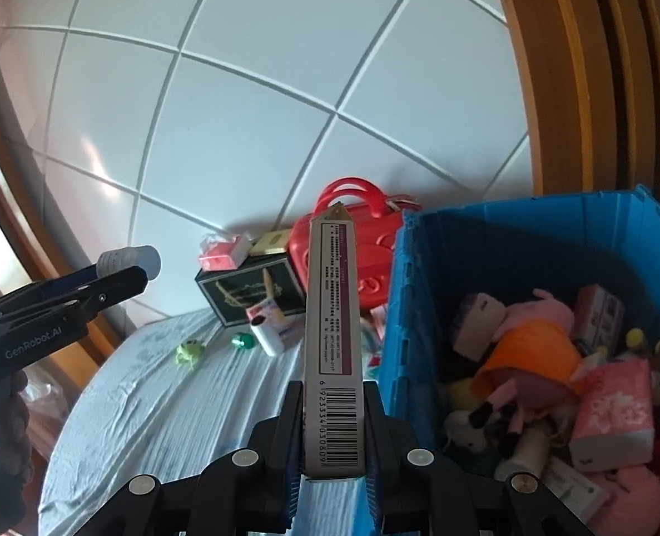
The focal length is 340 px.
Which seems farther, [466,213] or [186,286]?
[186,286]

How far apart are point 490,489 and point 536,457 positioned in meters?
0.312

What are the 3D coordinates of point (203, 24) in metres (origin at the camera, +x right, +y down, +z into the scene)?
(-0.297, -0.590, 0.622)

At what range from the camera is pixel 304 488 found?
1.571ft

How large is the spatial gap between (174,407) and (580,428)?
0.824 meters

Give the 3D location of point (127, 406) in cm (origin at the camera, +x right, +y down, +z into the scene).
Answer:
(-57.3, 37.5, 78.2)

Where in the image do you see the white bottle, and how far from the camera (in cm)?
(128,259), 20.5 cm

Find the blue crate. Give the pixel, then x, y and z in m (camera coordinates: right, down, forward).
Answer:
[403,312], at (0.069, 0.041, 0.315)

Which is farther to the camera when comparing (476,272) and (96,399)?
(96,399)

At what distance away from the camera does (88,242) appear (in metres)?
0.971

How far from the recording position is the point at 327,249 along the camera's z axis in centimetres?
13.0

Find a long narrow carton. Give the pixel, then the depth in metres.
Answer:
[331, 312], 0.116 metres

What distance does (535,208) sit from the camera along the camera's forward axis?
0.436 meters

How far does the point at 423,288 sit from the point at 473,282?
176mm

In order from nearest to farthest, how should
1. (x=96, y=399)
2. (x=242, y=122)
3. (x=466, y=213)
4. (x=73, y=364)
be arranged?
1. (x=466, y=213)
2. (x=242, y=122)
3. (x=96, y=399)
4. (x=73, y=364)

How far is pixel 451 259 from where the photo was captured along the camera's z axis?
1.683ft

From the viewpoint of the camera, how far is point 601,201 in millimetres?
397

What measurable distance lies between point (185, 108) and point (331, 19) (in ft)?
1.339

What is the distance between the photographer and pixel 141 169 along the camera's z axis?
83.4cm

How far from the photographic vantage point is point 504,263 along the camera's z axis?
1.603 ft
